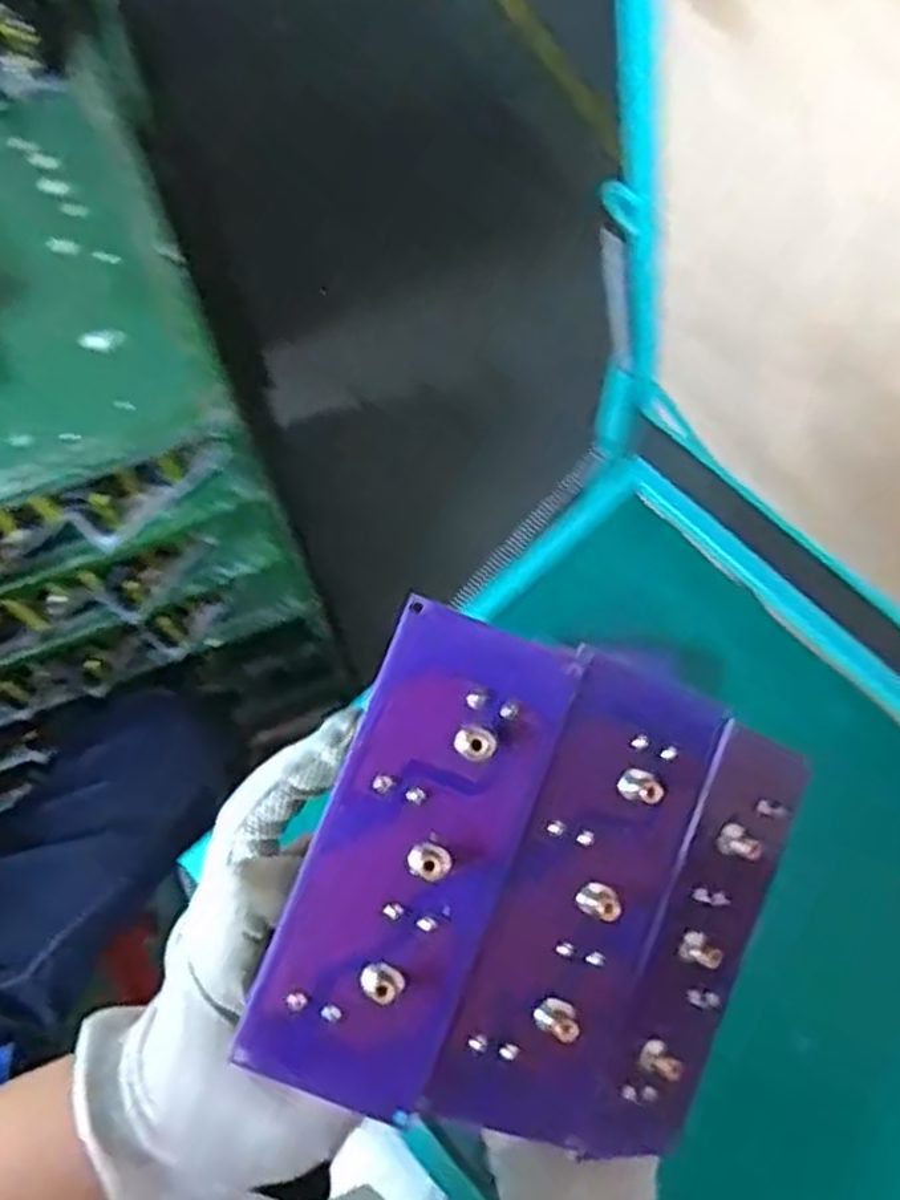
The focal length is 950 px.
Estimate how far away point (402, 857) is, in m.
0.264
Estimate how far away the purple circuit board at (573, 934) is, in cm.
27.5
